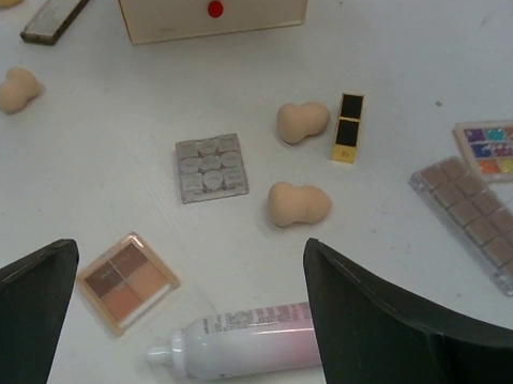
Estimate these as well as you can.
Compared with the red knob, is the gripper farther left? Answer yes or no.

Yes.

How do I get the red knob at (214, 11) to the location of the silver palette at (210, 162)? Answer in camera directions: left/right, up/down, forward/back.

6 mm to the left, 194 mm down, 93 mm back.

